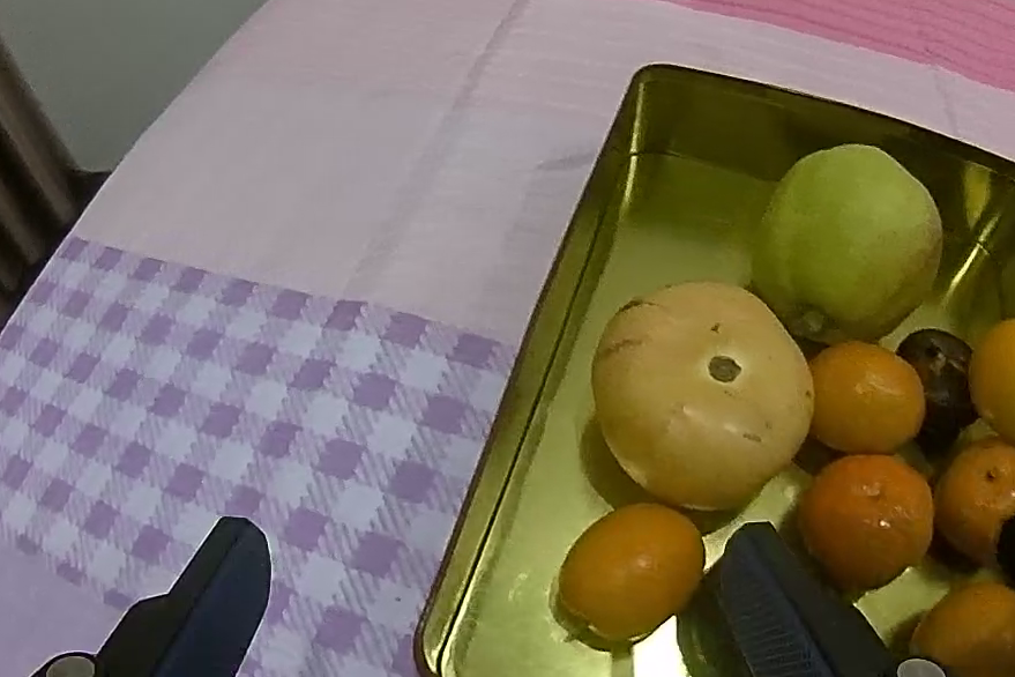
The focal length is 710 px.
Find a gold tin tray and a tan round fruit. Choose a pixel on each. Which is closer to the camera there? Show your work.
Gold tin tray: pixel (692, 162), depth ~ 29.1 cm
Tan round fruit: pixel (698, 376), depth ~ 18.2 cm
Depths: 18.2 < 29.1
Closer: tan round fruit
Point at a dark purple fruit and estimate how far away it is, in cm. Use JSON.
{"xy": [941, 355], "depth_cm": 20.6}
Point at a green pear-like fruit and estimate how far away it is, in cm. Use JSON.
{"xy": [851, 236], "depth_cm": 19.9}
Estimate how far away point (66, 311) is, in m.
0.275
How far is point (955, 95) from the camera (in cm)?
31.6
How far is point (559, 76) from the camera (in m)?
0.332
